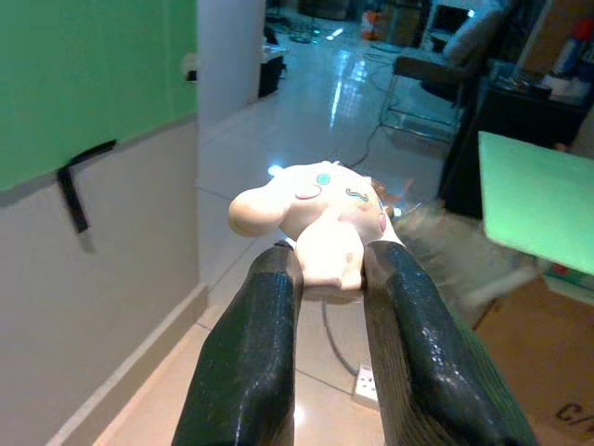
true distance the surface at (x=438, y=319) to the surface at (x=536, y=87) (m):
1.345
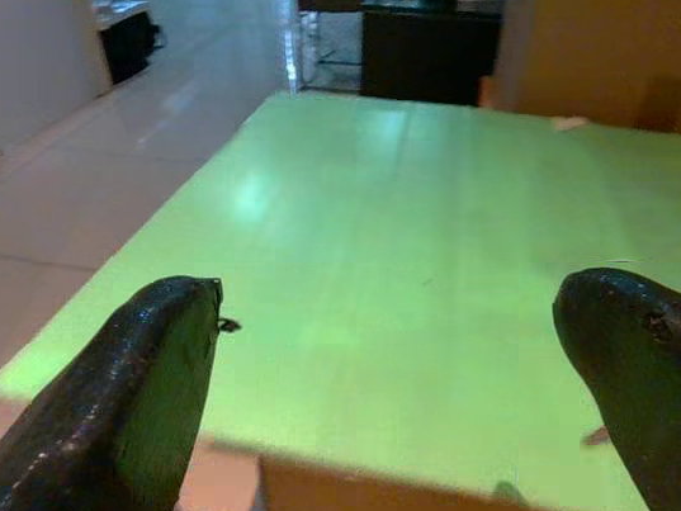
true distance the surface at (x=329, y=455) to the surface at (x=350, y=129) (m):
0.375
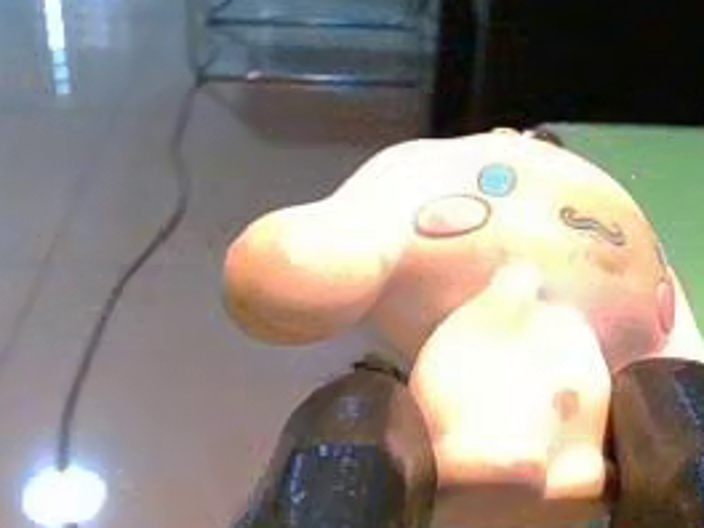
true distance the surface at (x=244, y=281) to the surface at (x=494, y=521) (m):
0.036
